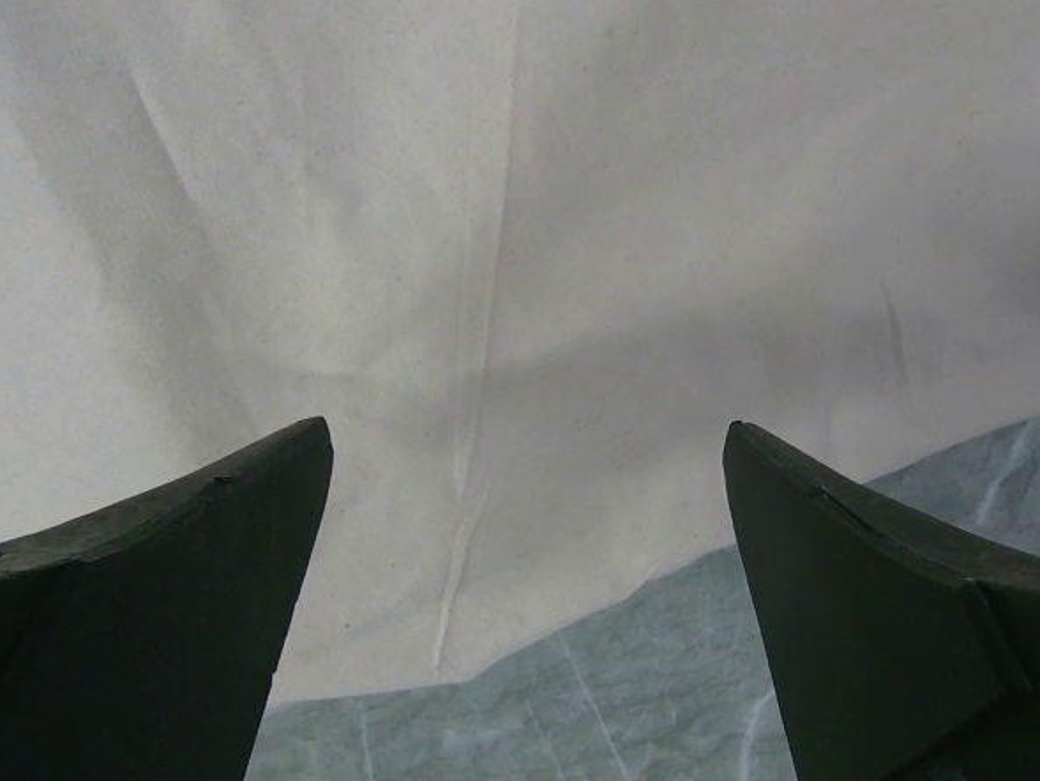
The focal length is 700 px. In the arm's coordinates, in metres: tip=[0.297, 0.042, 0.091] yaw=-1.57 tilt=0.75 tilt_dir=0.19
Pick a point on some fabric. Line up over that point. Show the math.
Fabric: at (532, 207)
Spot straight below the gripper: (577, 377)
Offset right in the image ~ -0.015 m
Offset up in the image ~ 0.054 m
Image right, in the arm's axes = (cos(yaw), sin(yaw)) = (cos(-1.57), sin(-1.57)) = (0.001, -1.000)
Image up, in the arm's axes = (-sin(yaw), cos(yaw)) = (1.000, 0.001)
Move = offset right * image right + offset up * image up = -0.015 * (0.001, -1.000) + 0.054 * (1.000, 0.001) = (0.054, 0.015) m
Goal = tip + move = (0.297, 0.042) + (0.054, 0.015) = (0.351, 0.057) m
Distance to move = sqrt(0.054**2 + 0.015**2) = 0.056 m
Lined up before the move (within 0.02 m)? 0.056 >= 0.02, so no
